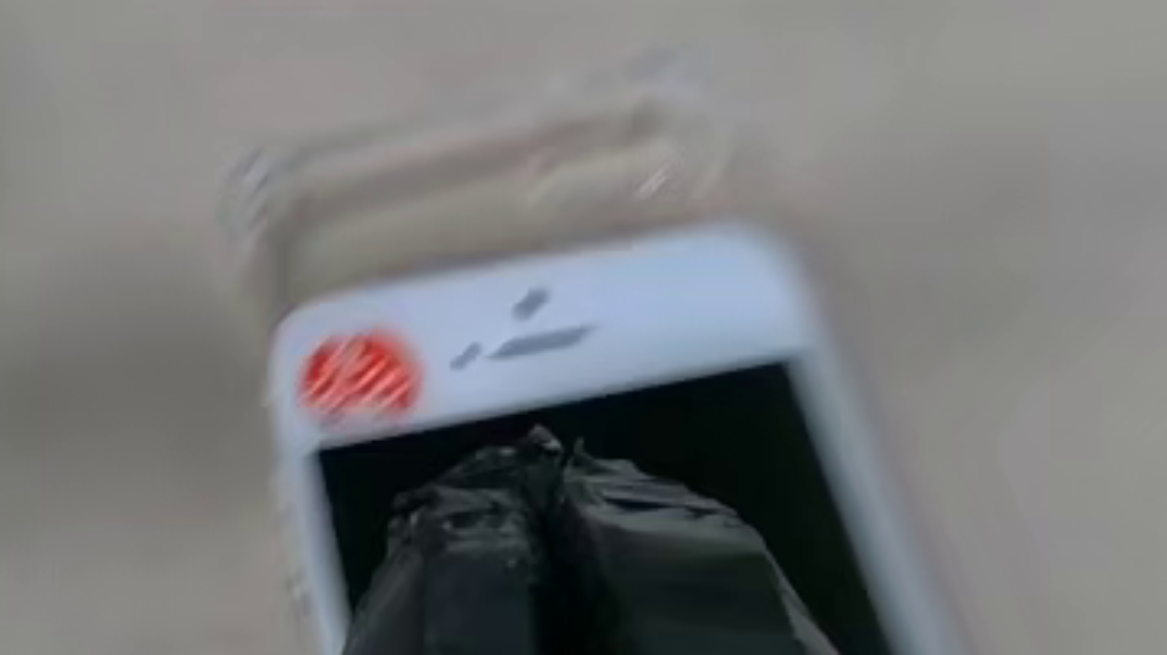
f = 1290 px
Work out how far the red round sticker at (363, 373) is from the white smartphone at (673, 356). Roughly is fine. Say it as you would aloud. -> Three centimetres
